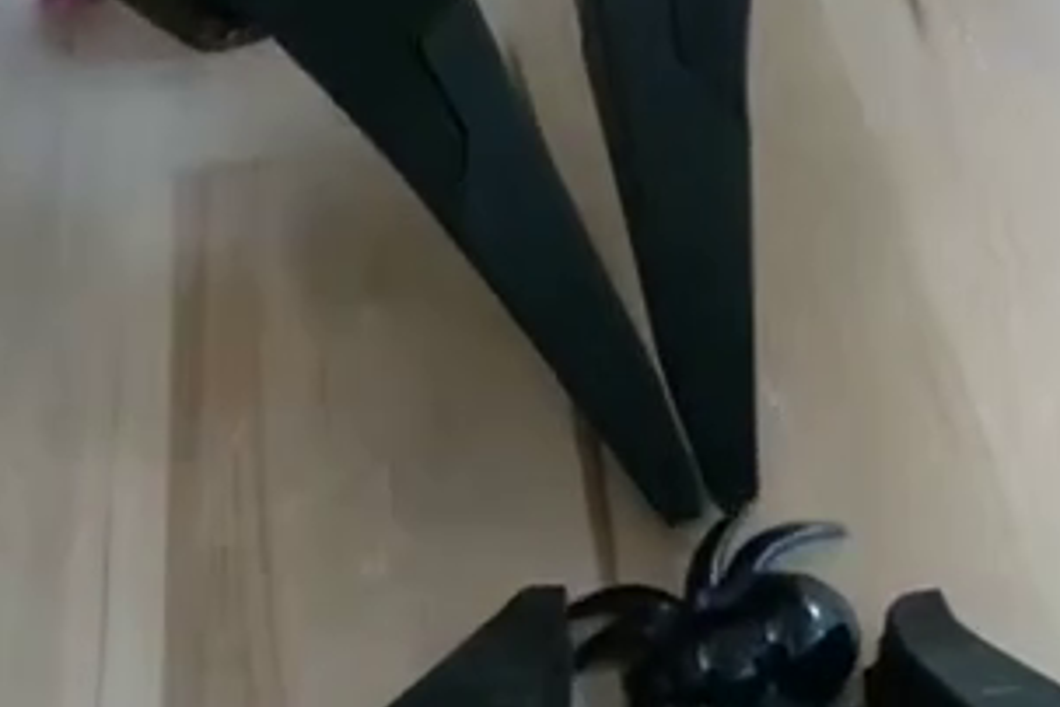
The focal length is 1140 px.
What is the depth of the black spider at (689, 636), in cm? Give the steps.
Physical size ≈ 2.3 cm
Opposite edges: (600, 626), (857, 657)
Apparent size = √((857 - 600)² + (657 - 626)²) = 259 px
Distance from the camera = focal length × physical size / apparent size = 1140 × 2.3 / 259 = 10.1 cm
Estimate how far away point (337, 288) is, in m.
0.121
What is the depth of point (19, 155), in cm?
12.9
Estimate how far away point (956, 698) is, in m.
0.085
